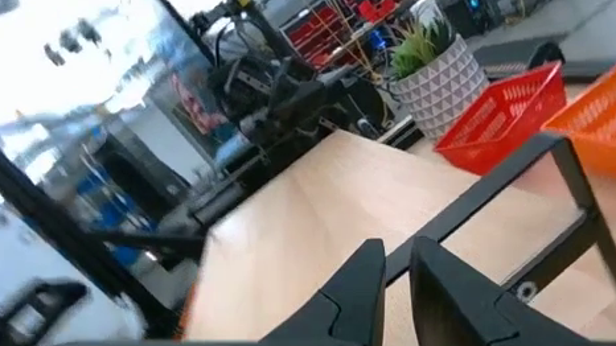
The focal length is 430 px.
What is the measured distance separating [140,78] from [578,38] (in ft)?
9.986

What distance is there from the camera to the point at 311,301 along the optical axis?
7.0cm

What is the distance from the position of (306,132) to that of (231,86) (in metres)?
0.118

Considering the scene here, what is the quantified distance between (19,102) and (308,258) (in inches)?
148.82

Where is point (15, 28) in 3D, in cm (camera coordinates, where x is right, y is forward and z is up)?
(-205.1, 325.6, 102.0)

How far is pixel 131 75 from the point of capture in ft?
10.927

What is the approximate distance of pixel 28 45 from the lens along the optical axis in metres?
3.282

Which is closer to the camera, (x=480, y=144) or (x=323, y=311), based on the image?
(x=323, y=311)

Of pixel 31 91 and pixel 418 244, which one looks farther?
pixel 31 91

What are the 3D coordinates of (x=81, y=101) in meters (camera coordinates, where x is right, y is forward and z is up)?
(-1.672, 3.375, 0.534)

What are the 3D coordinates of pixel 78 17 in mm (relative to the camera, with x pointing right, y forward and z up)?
(-1624, 3251, 1108)

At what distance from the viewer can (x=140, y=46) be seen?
3.288 metres

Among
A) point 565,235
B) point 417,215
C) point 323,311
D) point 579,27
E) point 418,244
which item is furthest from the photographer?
point 579,27

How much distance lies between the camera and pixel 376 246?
0.097 meters

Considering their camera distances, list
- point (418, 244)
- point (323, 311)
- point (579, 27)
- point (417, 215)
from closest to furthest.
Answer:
point (323, 311)
point (418, 244)
point (417, 215)
point (579, 27)

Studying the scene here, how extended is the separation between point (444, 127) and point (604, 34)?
93.36 inches

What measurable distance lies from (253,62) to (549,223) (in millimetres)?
515

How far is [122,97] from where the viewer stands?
3368 mm

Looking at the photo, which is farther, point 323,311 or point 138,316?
point 138,316

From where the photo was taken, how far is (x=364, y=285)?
7.5cm

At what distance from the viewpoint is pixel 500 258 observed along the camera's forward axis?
154 millimetres

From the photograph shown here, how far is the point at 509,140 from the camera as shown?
45.6 centimetres

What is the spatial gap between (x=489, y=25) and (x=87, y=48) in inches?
125.95
